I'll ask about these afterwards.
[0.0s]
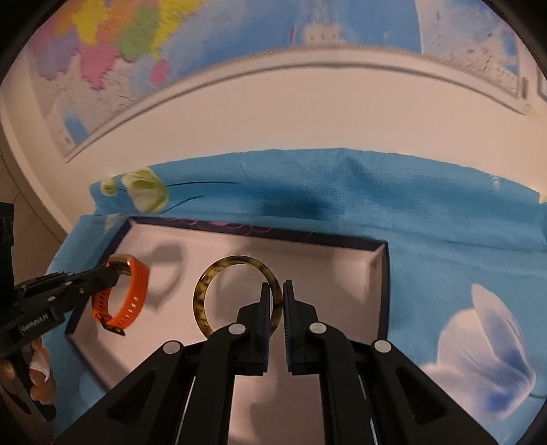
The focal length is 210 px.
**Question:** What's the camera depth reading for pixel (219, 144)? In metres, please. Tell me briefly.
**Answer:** Its depth is about 0.237 meters.

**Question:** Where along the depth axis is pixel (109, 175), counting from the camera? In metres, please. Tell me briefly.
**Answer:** It's about 0.339 meters away.

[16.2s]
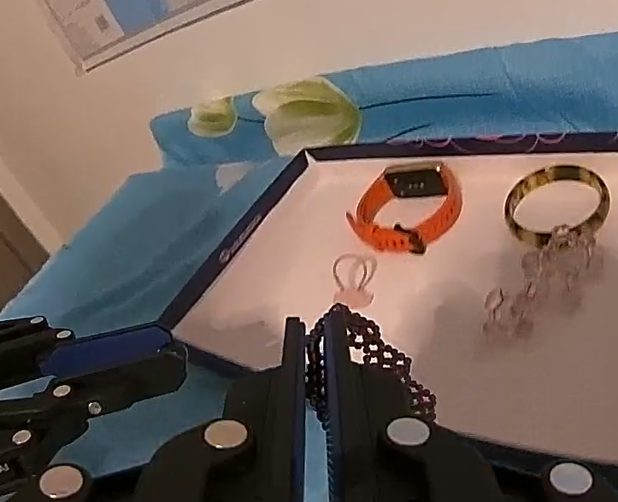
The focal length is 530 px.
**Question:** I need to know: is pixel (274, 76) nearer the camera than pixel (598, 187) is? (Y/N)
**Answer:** N.

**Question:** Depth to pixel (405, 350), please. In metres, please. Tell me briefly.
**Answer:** I'd say 0.259 meters.

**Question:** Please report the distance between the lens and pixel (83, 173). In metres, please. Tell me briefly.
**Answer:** I'd say 0.968 meters.

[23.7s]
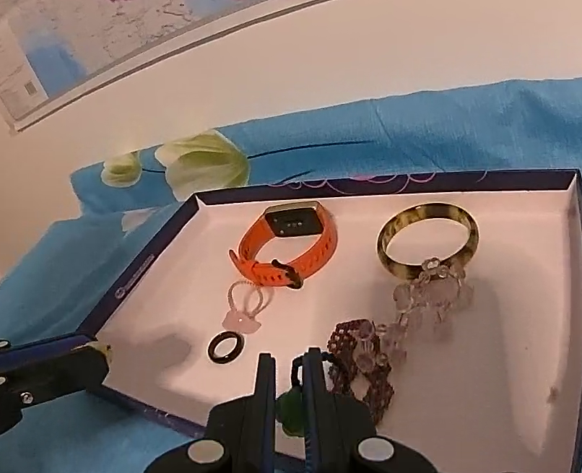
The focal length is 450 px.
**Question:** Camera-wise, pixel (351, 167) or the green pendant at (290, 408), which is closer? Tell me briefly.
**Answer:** The green pendant at (290, 408) is nearer.

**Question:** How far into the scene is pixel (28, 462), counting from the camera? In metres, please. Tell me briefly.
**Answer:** Looks like 0.234 meters.

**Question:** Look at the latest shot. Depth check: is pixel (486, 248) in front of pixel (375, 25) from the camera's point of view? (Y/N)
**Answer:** Y.

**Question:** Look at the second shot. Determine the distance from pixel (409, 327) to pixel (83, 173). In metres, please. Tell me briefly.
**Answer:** It's about 0.882 meters.

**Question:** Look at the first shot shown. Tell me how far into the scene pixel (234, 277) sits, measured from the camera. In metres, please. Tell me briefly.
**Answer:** Its depth is about 0.177 meters.

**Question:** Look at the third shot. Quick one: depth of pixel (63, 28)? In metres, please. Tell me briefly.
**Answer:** Depth: 0.441 meters.

